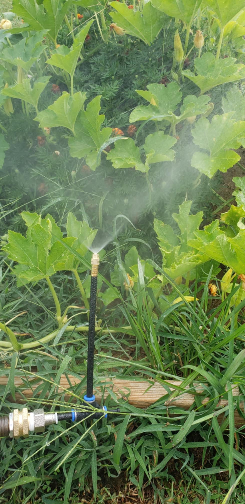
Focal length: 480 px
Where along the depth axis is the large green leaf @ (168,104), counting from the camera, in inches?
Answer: It's roughly 40.0 in from the lens.
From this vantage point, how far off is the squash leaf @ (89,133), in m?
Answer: I'd say 1.019 m.
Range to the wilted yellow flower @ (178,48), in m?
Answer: About 1.041 m.
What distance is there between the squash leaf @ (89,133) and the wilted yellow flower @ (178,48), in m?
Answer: Around 0.271 m.
